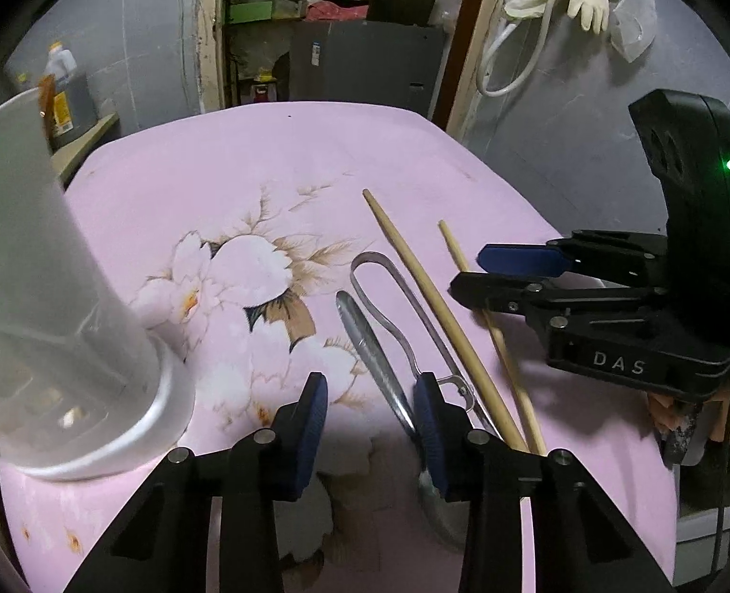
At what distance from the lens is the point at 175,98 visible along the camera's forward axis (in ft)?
1.415

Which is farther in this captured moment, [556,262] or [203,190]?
[203,190]

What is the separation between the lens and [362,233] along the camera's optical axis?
17.8cm

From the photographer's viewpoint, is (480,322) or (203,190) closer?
(480,322)

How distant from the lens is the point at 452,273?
0.168 meters

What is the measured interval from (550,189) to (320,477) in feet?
2.862

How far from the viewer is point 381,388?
0.124m

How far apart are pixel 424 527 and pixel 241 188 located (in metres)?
0.229

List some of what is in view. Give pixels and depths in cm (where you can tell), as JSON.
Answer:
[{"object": "looped metal tong", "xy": [372, 258], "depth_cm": 16.8}, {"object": "pink flowered tablecloth", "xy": [281, 156], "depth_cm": 22.2}, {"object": "longer", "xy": [430, 293], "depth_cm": 15.4}, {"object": "shorter", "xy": [456, 251], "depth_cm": 17.6}, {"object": "tall white holder cup", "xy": [56, 318]}, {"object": "metal spoon", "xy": [367, 338], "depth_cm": 13.8}]

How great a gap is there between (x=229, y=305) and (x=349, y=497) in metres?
0.105

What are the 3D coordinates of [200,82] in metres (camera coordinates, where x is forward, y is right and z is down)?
(0.435, -0.360, -0.471)

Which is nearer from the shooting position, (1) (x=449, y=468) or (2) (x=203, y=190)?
(1) (x=449, y=468)

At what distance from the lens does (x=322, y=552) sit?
0.078 m

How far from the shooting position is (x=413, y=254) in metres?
0.173

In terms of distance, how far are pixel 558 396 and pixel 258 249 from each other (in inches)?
7.34

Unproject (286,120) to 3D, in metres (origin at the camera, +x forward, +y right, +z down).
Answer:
(0.268, -0.086, -0.191)

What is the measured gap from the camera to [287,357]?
126 mm

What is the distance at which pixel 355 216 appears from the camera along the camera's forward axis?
0.614 ft
